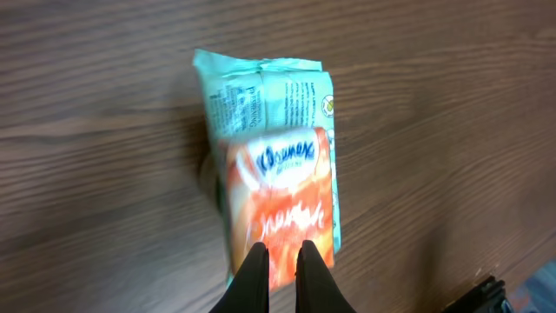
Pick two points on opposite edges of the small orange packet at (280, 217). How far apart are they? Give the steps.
Real size ≈ 7.6 cm
Edges: (275, 133), (285, 285)
Size in pixels = √((285 − 275)² + (285 − 133)²) = 152 px
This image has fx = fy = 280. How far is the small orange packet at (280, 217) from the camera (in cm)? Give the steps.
Distance from the camera = focal length × real size / size in pixels = 280 × 7.6 / 152 = 14.0 cm
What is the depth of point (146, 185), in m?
0.227
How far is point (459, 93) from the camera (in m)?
0.382
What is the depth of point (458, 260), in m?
0.419
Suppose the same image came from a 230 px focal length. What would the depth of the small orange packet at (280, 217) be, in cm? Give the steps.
Distance from the camera = focal length × real size / size in pixels = 230 × 7.6 / 152 = 11.5 cm
